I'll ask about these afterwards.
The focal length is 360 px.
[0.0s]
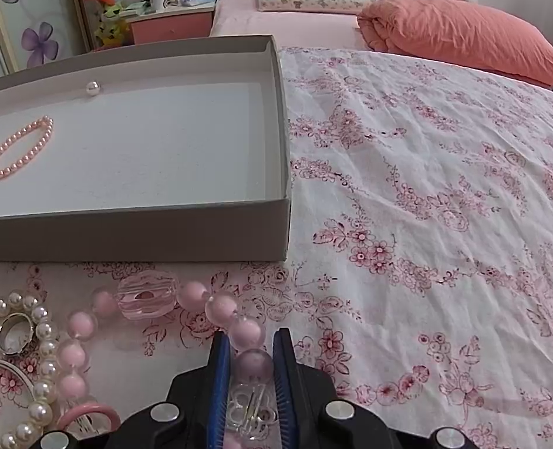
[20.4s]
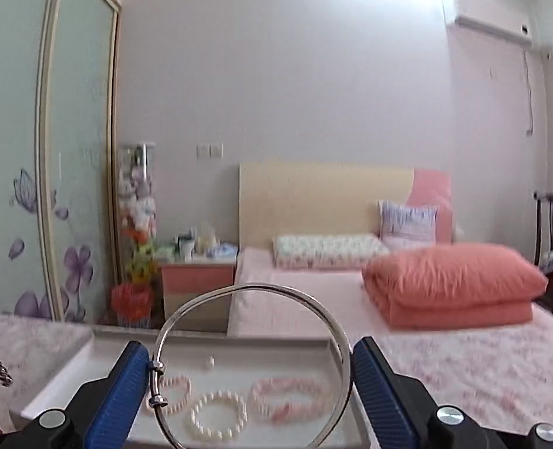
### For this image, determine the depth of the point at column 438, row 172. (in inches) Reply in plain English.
The point at column 438, row 172 appears at a camera distance of 93.2 inches.

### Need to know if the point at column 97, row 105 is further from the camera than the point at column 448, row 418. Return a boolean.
True

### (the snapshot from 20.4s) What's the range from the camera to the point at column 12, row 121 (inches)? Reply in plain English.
Judging by eye, the point at column 12, row 121 is 46.7 inches from the camera.

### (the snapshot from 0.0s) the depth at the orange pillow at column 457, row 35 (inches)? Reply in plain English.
The estimated depth of the orange pillow at column 457, row 35 from the camera is 34.5 inches.

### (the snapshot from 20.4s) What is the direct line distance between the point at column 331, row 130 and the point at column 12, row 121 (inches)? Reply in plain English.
The 3D distance between the point at column 331, row 130 and the point at column 12, row 121 comes to 74.2 inches.

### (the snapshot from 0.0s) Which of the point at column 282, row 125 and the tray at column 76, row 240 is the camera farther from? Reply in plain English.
Ranking the point at column 282, row 125 and the tray at column 76, row 240 by depth, the farther comes out as the point at column 282, row 125.

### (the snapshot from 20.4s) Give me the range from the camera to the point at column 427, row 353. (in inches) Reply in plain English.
From where the picture was taken, the point at column 427, row 353 is about 18.0 inches away.

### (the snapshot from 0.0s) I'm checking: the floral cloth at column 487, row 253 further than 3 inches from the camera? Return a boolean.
True

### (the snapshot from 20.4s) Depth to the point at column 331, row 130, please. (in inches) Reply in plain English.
From the lens, the point at column 331, row 130 is about 92.6 inches away.

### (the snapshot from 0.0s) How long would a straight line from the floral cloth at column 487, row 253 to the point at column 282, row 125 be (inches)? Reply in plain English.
The floral cloth at column 487, row 253 and the point at column 282, row 125 sit about 4.7 inches from each other.

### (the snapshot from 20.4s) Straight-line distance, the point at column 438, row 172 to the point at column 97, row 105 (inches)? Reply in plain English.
The estimated distance from the point at column 97, row 105 to the point at column 438, row 172 is 91.5 inches.

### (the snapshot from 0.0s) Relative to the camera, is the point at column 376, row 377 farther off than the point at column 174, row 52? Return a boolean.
False

